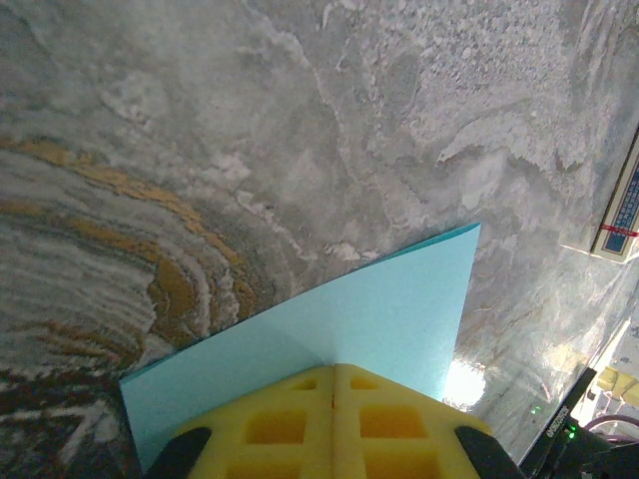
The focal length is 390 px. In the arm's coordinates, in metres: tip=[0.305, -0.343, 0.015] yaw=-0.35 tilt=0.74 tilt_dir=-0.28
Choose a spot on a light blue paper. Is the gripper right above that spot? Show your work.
Light blue paper: pixel (384, 318)
Going straight down, the gripper lands at: (327, 385)
Gap right in the picture ≈ 0.018 m
Gap up in the picture ≈ 0.012 m
Picture right, in the arm's axes = (cos(yaw), sin(yaw)) = (cos(-0.35), sin(-0.35)) = (0.939, -0.343)
Picture up, in the arm's axes = (-sin(yaw), cos(yaw)) = (0.343, 0.939)
Move = gap right × picture right + gap up × picture up = 0.018 × (0.939, -0.343) + 0.012 × (0.343, 0.939) = (0.021, 0.005) m
Target = tip + move = (0.305, -0.343) + (0.021, 0.005) = (0.326, -0.338) m
Length of the move = √(0.021² + 0.005²) = 0.022 m
Lined up (within 0.02 m)? 0.022 ≥ 0.02, so no
